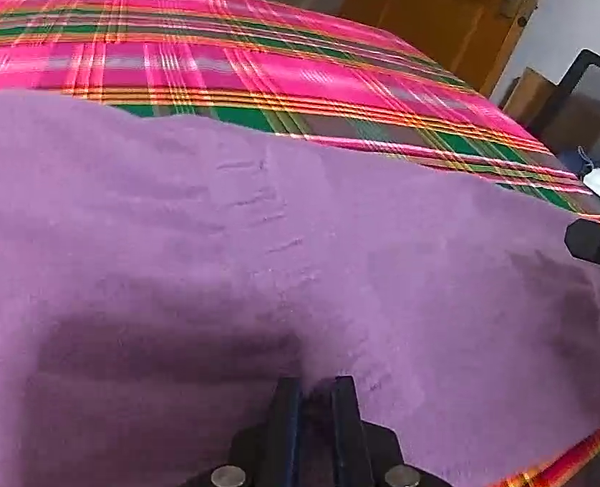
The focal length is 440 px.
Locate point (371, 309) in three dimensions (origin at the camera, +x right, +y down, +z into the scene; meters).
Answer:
(0.026, 0.024, 0.161)

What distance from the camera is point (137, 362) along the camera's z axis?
4.37 inches

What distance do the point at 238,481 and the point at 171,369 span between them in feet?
0.158

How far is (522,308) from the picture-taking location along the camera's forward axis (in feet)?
0.647

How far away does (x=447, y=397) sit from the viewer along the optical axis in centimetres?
14.6

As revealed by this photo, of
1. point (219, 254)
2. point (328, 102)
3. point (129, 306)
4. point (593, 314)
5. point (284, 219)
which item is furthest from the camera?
point (328, 102)

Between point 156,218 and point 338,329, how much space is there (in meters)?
0.073

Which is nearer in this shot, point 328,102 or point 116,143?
point 116,143

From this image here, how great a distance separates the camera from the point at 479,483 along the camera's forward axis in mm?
123

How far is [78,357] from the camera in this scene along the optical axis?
0.344ft

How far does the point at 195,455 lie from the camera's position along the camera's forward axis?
0.327ft

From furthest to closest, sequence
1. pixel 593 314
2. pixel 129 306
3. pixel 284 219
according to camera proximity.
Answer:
1. pixel 593 314
2. pixel 284 219
3. pixel 129 306

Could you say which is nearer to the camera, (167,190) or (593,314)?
(167,190)

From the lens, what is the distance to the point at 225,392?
0.379ft

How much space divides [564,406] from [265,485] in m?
0.153

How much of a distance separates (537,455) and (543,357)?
2.13 inches

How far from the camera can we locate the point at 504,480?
0.128 metres

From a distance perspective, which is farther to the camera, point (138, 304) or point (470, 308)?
point (470, 308)

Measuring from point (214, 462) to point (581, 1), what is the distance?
1389mm

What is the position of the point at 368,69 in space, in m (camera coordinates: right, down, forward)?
(0.076, -0.199, 0.472)

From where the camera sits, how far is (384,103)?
1.284 ft

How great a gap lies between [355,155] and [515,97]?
46.24 inches

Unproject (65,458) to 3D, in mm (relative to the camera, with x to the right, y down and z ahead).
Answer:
(-58, 51, 87)
